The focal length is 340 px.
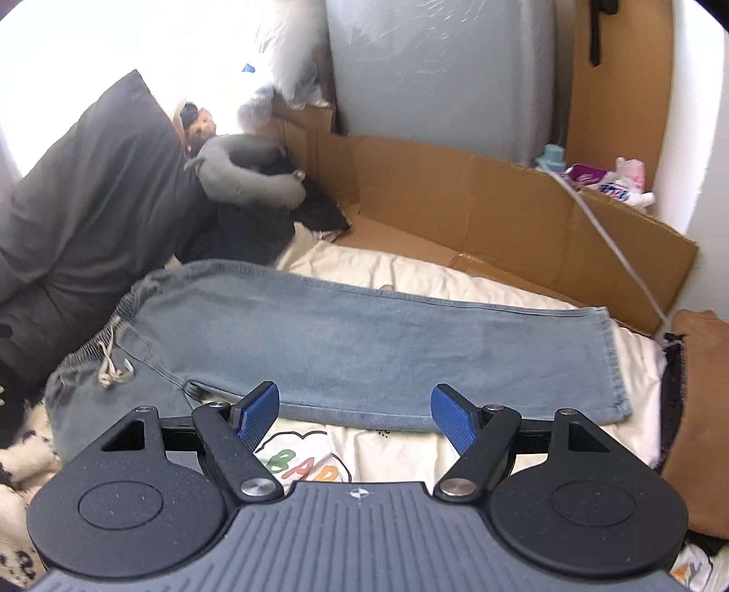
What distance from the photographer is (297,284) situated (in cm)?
61.4

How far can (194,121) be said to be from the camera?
27.23 inches

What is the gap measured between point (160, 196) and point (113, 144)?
177mm

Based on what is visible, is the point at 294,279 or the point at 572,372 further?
the point at 294,279

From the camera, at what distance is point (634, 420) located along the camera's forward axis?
0.36m

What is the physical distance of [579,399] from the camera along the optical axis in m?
0.40

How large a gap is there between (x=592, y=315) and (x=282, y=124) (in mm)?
836

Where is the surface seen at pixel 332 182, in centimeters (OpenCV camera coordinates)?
(-7.2, -34.1, 85.7)

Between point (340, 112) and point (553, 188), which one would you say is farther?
point (340, 112)

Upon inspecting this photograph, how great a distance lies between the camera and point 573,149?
2.086ft

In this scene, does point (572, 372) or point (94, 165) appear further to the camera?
point (94, 165)

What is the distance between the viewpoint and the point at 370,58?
0.57 meters

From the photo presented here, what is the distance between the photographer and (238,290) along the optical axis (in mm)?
610

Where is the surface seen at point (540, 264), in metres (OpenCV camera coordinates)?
(0.346, -0.089, 0.580)

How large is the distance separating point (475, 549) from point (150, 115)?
2.905ft

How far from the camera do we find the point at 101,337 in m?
0.56

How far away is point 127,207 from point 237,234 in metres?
0.28

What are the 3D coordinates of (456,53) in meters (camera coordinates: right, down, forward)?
(0.178, -0.475, 0.473)

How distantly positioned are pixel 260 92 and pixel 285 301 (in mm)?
541

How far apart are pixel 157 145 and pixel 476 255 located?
766mm

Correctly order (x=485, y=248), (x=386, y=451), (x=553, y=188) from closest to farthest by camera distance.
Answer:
(x=386, y=451) < (x=553, y=188) < (x=485, y=248)

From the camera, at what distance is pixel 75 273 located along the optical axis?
1.693ft

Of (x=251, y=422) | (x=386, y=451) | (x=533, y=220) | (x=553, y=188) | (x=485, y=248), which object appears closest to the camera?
(x=251, y=422)
